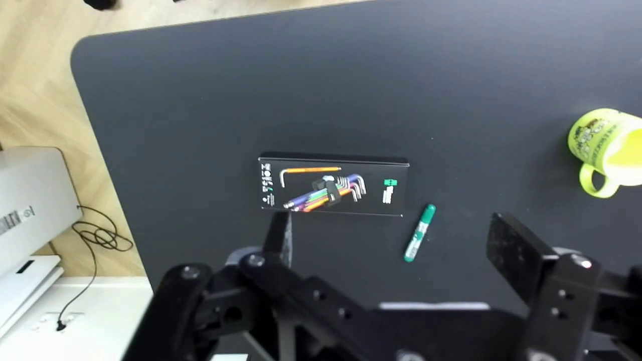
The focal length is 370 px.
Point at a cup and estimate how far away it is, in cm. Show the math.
Position in the image: (605, 136)
Endpoints: (604, 108), (604, 197)
Span in the image = 197 - 108 = 89 px
Physical span ~ 13.0 cm
Distance from the camera = focal length * physical span / span in the image = 370 * 13.0 / 89 = 54.0 cm
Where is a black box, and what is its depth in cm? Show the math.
Position in the image: (311, 182)
Endpoints: (260, 180), (405, 187)
Span in the image = sqrt((405 - 260)**2 + (187 - 180)**2) = 145 px
Physical span ~ 24.0 cm
Distance from the camera = focal length * physical span / span in the image = 370 * 24.0 / 145 = 61.2 cm
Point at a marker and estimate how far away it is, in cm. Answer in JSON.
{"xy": [427, 217], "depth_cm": 64.2}
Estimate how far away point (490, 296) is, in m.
0.716
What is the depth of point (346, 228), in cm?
67.8
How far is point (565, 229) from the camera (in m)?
0.645
